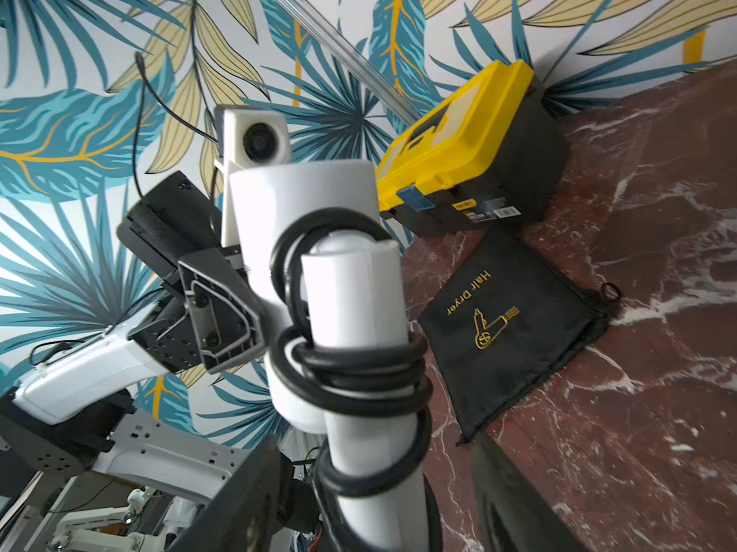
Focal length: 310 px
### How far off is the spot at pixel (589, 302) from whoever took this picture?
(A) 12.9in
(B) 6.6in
A

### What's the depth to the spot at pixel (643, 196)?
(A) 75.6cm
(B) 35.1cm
B

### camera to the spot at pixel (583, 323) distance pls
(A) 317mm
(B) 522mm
A

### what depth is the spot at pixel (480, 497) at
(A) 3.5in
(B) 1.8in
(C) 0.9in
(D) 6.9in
A

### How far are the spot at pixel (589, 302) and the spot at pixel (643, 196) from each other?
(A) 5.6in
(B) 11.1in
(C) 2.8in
A

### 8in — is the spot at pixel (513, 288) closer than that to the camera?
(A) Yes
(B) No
B

